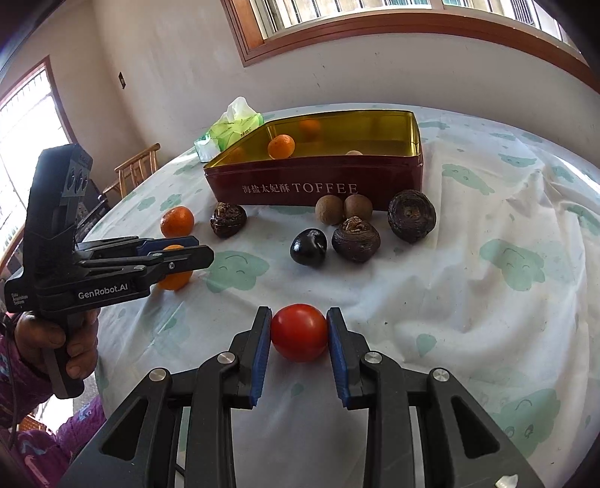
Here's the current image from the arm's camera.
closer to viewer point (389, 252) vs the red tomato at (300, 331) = The red tomato at (300, 331)
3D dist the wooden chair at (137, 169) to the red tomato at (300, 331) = 1472 mm
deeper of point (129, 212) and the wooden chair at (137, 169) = The wooden chair at (137, 169)
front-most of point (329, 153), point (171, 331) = Point (171, 331)
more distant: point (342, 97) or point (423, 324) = Point (342, 97)
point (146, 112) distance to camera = 1491 mm
